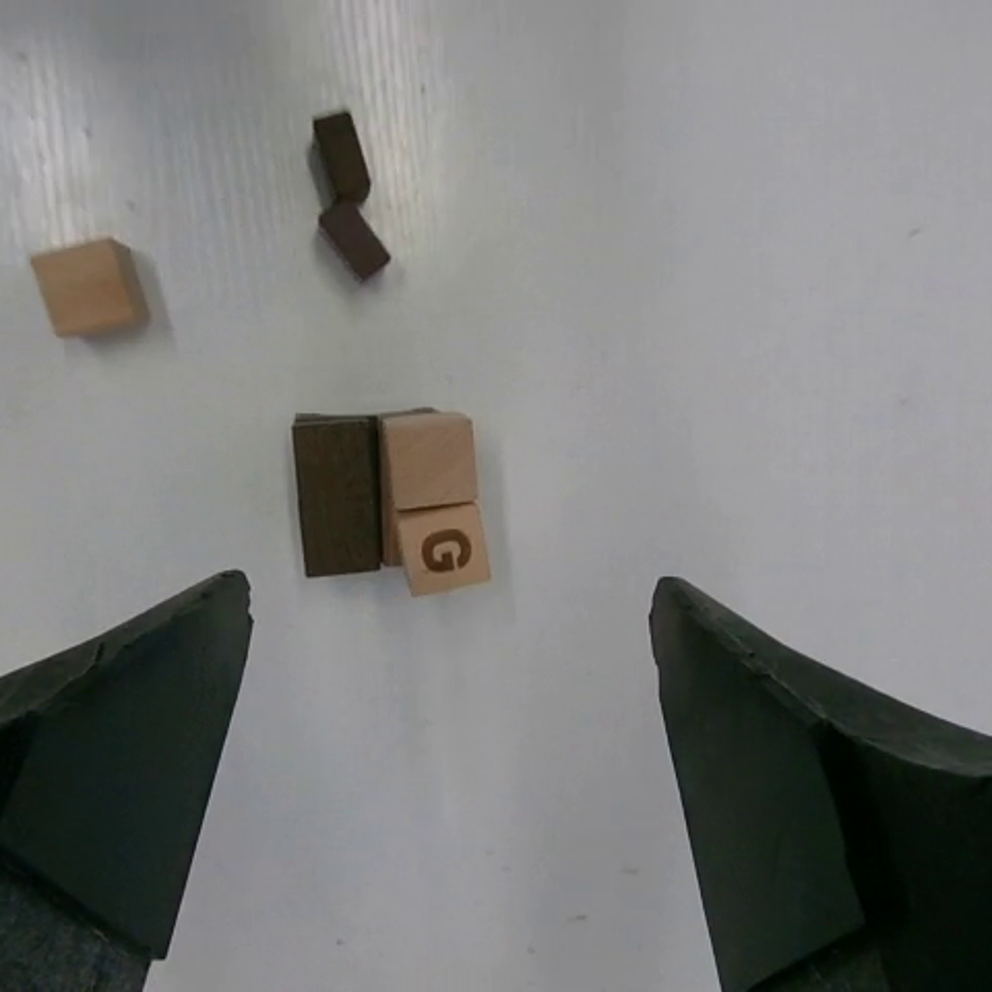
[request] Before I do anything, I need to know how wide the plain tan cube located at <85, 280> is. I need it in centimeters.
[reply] Somewhere near 3.2 centimeters.
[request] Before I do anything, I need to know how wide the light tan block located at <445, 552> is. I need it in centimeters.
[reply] Somewhere near 3.0 centimeters.
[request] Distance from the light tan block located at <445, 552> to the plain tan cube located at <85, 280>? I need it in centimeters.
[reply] Estimated: 16.4 centimeters.
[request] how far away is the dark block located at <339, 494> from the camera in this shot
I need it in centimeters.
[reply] 31.2 centimeters, roughly.
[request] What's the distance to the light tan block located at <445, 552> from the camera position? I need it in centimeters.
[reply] 29.3 centimeters from the camera.
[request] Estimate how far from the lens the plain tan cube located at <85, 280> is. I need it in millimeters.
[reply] Maybe 293 millimeters.
